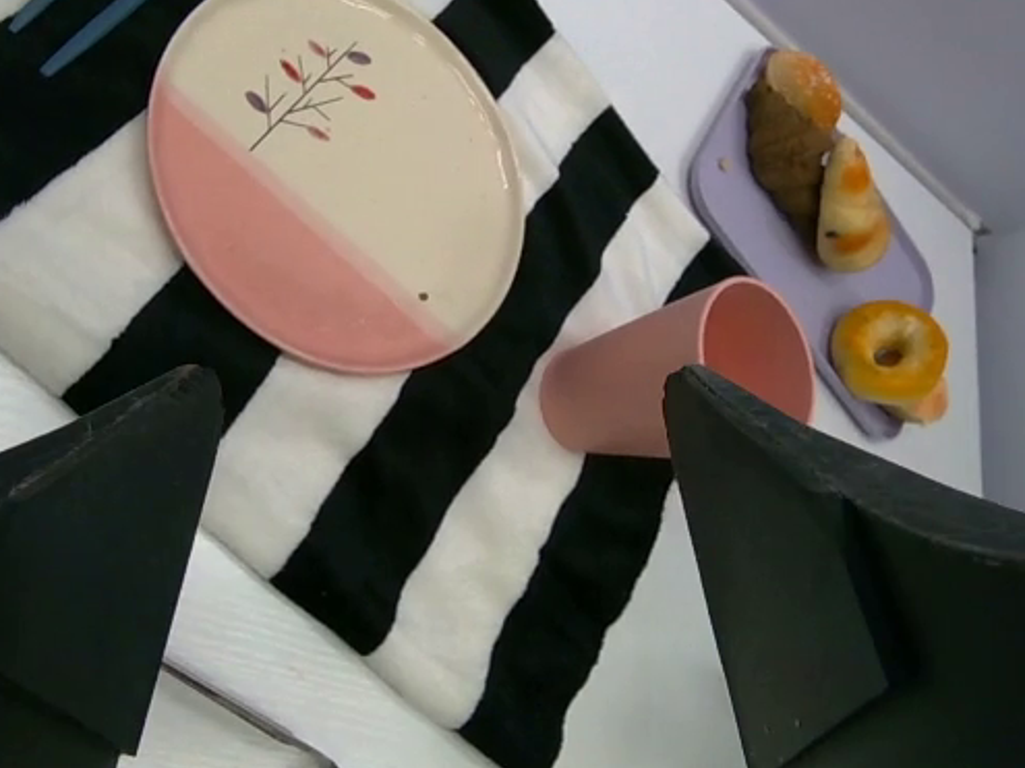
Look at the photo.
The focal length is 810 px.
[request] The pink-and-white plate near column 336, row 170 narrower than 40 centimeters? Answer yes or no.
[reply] Yes
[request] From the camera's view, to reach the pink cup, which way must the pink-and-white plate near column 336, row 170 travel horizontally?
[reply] right
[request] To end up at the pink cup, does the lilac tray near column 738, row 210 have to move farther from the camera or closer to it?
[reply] closer
